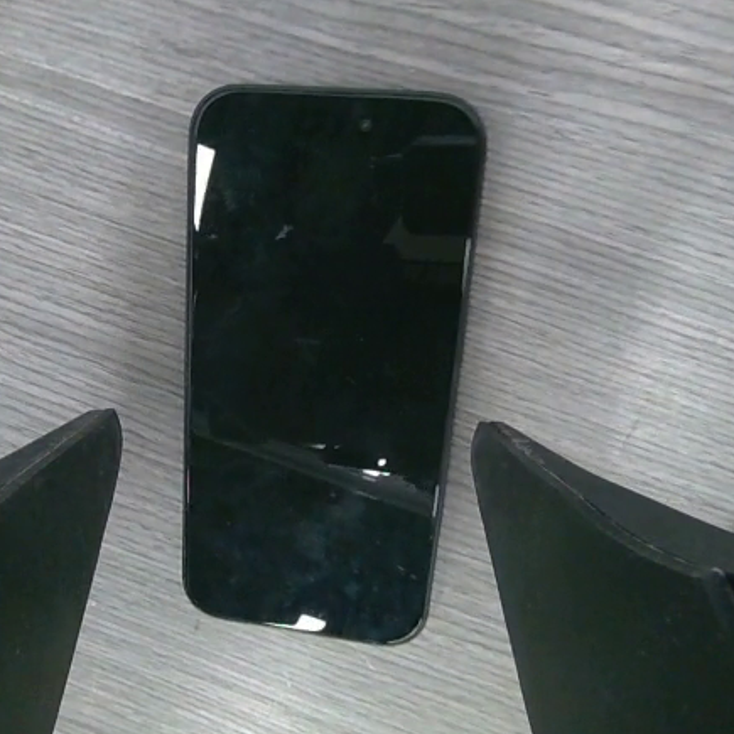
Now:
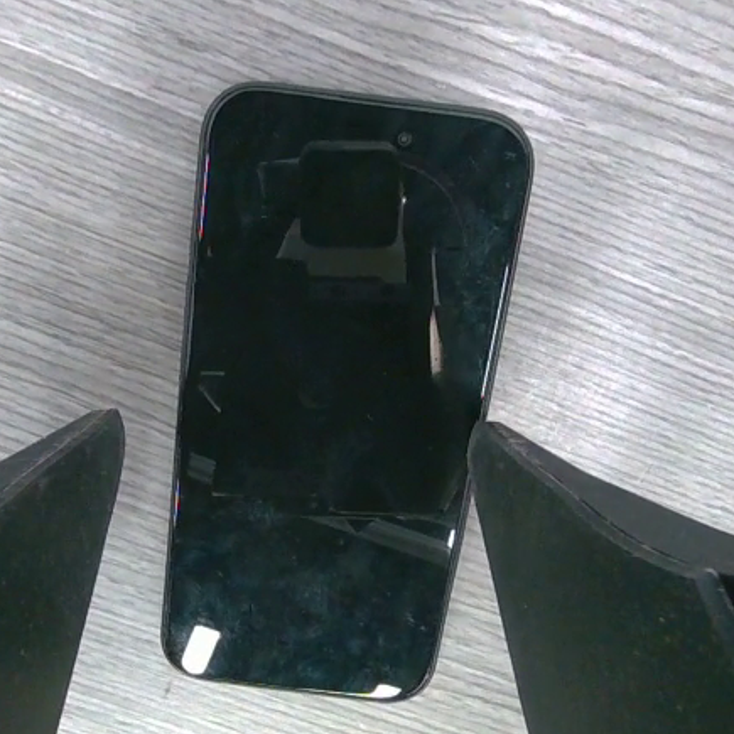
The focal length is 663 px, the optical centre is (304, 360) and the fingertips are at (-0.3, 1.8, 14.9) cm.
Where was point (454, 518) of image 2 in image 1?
[436, 473]
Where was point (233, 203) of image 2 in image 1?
[220, 190]
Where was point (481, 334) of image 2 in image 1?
[450, 300]
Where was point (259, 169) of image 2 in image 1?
[240, 159]
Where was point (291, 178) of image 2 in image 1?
[269, 164]
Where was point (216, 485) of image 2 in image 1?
[220, 442]
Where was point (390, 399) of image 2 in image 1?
[369, 362]
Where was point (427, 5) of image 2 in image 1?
out of view
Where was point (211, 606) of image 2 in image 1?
[222, 552]
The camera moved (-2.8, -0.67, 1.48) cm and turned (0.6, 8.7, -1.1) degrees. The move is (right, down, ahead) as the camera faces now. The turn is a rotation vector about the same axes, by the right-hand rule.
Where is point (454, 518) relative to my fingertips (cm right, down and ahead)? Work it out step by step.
Match in image 1: (436, 473)
Lens distortion: small
Corrected for the turn = (436, 473) rotated by (-0.6, -8.7, 1.1) degrees = (332, 480)
Disparity in x = 332 - 454 = -122 px
Pixels from centre = 332 - 304 = 28 px
Depth = (focal length * move right - pixels from centre * move ahead) / disparity = (663 * (-2.8) - 28 * 1.48) / (-122) = (-1856.4 - 41.44) / (-122) = -1897.84 / (-122) = 15.6 cm
Right of the camera = (x - centre x) * depth / focal length = (454 - 304) * 15.6 / 663 = 3.5 cm
Down from the camera = (y - centre y) * depth / focal length = (518 - 360) * 15.6 / 663 = 3.7 cm
Offset = (right, down, depth) - fingertips = (3.5, 3.7, 15.6) - (-0.3, 1.8, 14.9) = (3.8, 1.9, 0.7) cm
Between the fingers? maybe
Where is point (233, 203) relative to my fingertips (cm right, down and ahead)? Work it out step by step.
Match in image 1: (220, 190)
Lens distortion: small
Corrected for the turn = (220, 190) rotated by (-0.6, -8.7, 1.1) degrees = (119, 190)
Disparity in x = 119 - 233 = -114 px
Pixels from centre = 119 - 304 = -185 px
Depth = (focal length * move right - pixels from centre * move ahead) / disparity = (663 * (-2.8) - (-185) * 1.48) / (-114) = (-1856.4 - (-273.8)) / (-114) = -1582.6 / (-114) = 13.9 cm
Right of the camera = (x - centre x) * depth / focal length = (233 - 304) * 13.9 / 663 = -1.5 cm
Down from the camera = (y - centre y) * depth / focal length = (203 - 360) * 13.9 / 663 = -3.3 cm
Offset = (right, down, depth) - fingertips = (-1.5, -3.3, 13.9) - (-0.3, 1.8, 14.9) = (-1.2, -5.1, -1.0) cm
Between the fingers? no
